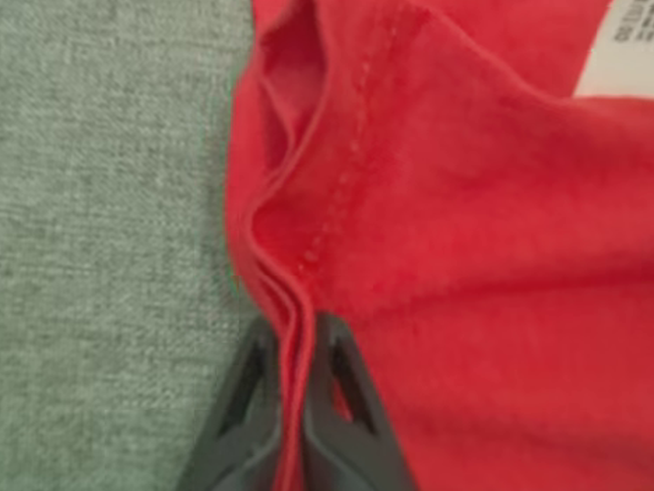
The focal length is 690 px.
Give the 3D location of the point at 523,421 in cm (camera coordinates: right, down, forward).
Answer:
(3.0, 2.7, 10.1)

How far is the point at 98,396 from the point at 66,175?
3.4 cm

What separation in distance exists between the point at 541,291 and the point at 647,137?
0.120ft

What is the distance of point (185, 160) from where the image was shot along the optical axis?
106 millimetres

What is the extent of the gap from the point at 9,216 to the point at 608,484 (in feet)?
0.33

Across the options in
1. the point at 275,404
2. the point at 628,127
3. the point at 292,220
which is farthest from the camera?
the point at 628,127

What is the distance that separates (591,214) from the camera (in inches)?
4.76

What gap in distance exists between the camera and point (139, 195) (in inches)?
3.98

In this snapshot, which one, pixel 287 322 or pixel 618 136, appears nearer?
pixel 287 322

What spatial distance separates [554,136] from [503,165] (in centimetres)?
1.0

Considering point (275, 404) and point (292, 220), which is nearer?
point (275, 404)

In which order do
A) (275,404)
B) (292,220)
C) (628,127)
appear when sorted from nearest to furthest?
(275,404)
(292,220)
(628,127)

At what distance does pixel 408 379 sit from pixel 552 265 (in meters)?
0.03

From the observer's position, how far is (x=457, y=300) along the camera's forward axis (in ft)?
0.36

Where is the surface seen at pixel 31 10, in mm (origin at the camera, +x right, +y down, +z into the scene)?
(-49, -39, 113)

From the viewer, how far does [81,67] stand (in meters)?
0.11

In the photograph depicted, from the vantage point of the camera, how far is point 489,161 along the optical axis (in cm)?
11.8

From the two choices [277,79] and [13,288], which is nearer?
[13,288]

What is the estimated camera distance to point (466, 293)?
0.11m

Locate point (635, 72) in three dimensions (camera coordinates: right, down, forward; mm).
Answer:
(55, -31, 127)

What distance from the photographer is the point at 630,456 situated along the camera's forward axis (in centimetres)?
10.6

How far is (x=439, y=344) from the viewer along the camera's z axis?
0.10 m
